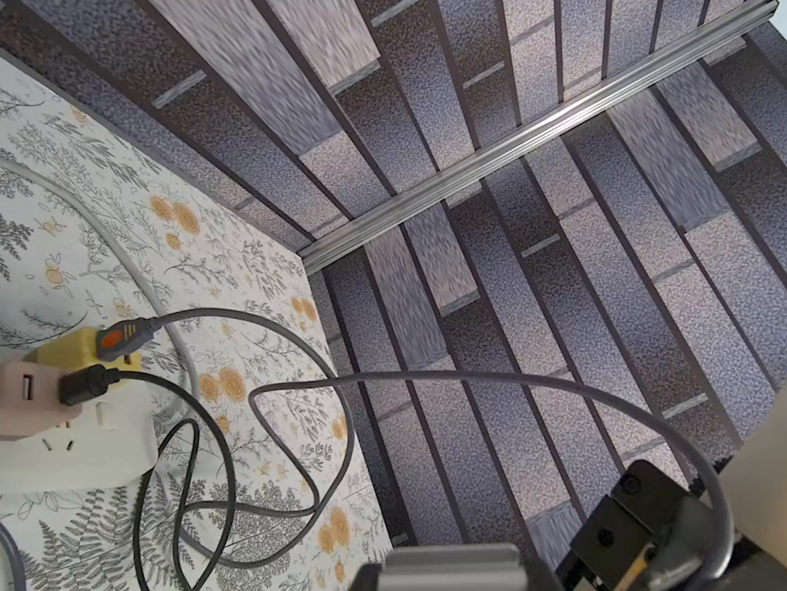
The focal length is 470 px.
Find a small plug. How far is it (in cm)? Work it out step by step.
Pixel: (88, 382)
Edge pixels: (59, 394), (118, 372)
Apparent size = sqrt((118 - 59)^2 + (394 - 372)^2) = 63 px
True size: about 3.2 cm
Depth = focal length * true size / apparent size = 470 * 3.2 / 63 = 23.9 cm
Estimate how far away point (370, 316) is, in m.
0.887
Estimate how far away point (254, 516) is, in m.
0.458
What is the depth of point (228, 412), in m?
0.490
